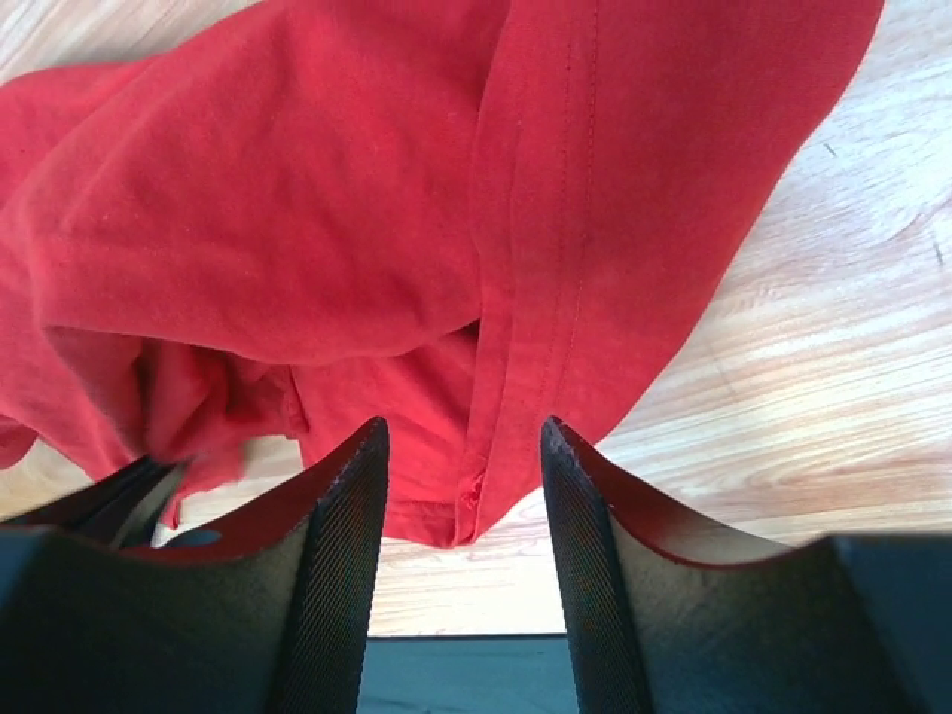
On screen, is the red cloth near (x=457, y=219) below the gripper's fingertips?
no
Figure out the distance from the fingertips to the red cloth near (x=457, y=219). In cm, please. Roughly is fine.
6 cm
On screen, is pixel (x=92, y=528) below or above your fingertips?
below
